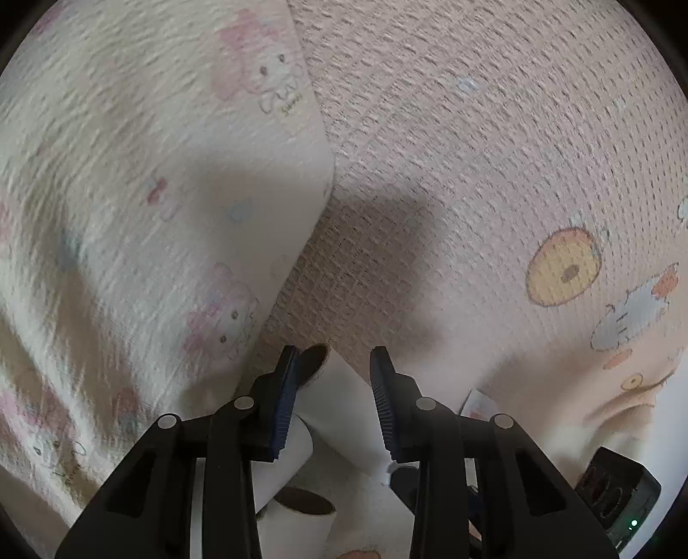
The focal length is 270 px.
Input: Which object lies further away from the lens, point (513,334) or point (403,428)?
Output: point (513,334)
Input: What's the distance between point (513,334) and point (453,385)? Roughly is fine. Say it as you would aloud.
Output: seven centimetres
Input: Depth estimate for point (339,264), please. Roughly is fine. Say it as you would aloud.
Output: fifteen centimetres
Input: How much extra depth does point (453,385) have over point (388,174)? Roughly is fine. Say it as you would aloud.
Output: eight centimetres
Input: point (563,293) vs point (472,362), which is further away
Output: point (472,362)
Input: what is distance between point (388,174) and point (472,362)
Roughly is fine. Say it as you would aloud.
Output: sixteen centimetres
